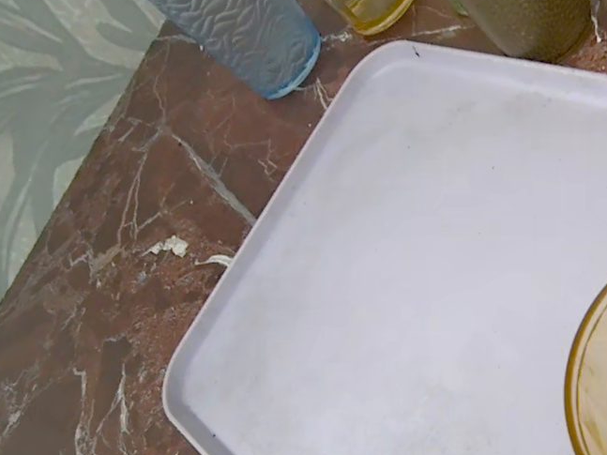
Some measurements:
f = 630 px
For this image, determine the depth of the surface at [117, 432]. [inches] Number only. 18.7
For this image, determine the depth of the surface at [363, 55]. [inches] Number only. 19.6
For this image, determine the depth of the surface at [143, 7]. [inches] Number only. 33.2
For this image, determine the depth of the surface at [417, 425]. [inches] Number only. 11.9
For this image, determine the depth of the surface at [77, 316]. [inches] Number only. 23.2
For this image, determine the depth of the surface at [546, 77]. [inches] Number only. 13.8
